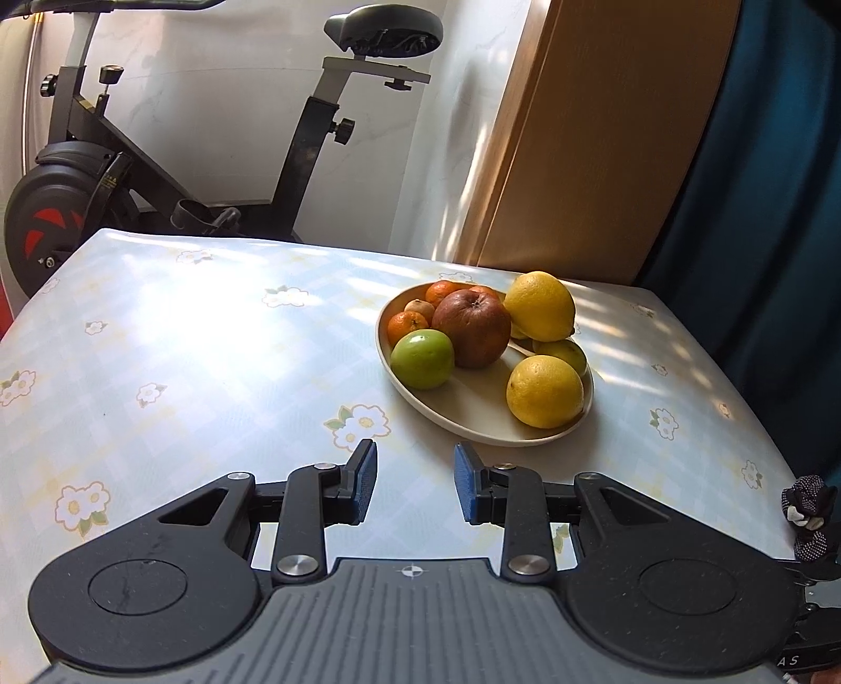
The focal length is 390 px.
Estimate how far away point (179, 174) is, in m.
0.865
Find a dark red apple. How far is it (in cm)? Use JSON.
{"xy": [473, 327], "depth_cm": 30.7}
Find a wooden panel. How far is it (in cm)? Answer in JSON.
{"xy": [594, 142], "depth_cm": 43.0}
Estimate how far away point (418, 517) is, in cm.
23.3
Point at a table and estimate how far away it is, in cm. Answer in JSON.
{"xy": [184, 342], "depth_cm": 29.4}
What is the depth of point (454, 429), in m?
0.263
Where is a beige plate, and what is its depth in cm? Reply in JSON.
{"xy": [476, 416], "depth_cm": 30.2}
